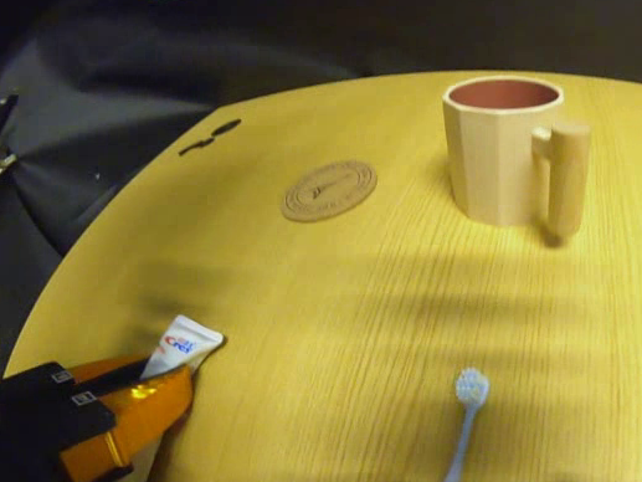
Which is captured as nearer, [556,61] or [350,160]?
[350,160]

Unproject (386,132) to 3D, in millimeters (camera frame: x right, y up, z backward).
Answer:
(61, 134, -420)

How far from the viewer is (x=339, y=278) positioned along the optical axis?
0.269 m

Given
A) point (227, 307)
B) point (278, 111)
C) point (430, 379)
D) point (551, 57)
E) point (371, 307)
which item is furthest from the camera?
point (278, 111)

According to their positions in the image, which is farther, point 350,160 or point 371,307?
point 350,160

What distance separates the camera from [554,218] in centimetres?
19.8

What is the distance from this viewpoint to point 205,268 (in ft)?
1.135

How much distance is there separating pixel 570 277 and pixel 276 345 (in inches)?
7.39

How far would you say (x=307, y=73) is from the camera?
0.655 m

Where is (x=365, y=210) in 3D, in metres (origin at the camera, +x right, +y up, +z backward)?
(0.035, 0.027, -0.318)

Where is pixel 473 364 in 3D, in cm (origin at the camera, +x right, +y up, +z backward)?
(7.6, -7.1, -18.2)

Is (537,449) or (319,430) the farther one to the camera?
(319,430)

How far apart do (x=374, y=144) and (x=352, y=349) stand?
262 millimetres

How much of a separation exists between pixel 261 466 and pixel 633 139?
426 mm

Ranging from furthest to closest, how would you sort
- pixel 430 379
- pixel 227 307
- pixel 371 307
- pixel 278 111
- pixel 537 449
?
pixel 278 111, pixel 227 307, pixel 371 307, pixel 430 379, pixel 537 449

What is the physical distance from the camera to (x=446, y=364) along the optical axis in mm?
188

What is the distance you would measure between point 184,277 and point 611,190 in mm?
364

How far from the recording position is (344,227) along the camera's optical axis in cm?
31.1

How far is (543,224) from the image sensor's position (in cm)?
23.7

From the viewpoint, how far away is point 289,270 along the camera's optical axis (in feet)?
0.974

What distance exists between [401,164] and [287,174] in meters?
0.126

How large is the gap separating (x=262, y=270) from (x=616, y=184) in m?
0.285

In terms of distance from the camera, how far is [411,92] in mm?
503
